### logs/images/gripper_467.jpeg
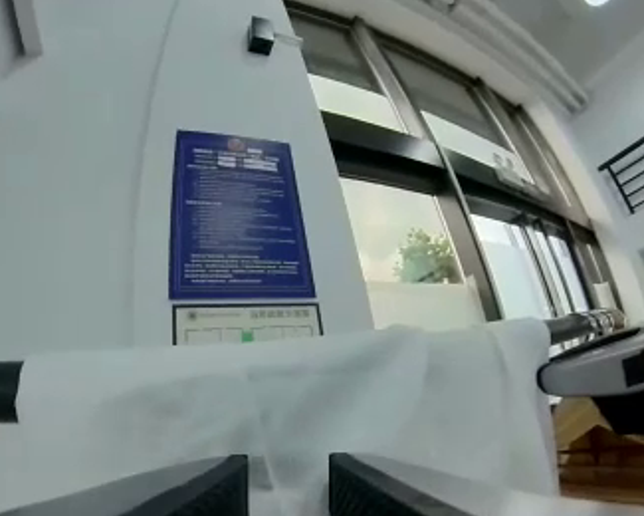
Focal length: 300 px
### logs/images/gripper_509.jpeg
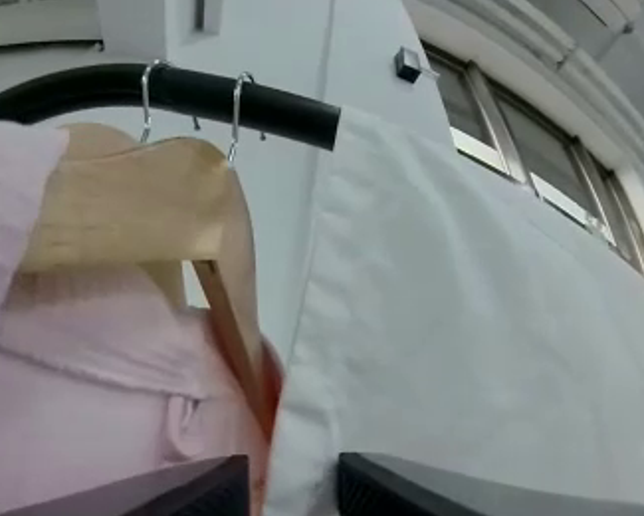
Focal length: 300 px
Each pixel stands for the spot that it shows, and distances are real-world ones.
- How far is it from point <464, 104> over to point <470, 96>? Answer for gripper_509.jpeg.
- 20.7 cm.
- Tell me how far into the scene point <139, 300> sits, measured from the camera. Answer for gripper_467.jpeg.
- 48.2 cm.
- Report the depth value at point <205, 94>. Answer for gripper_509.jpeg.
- 14.7 cm.
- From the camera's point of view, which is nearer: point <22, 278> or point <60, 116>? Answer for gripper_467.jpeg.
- Point <22, 278>.
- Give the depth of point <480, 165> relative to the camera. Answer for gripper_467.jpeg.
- 191.3 cm.
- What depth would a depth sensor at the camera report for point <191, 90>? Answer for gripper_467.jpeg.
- 79.3 cm.
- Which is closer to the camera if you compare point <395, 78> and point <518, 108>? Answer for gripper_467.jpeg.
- Point <395, 78>.
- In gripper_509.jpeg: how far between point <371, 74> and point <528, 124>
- 277.7 cm.
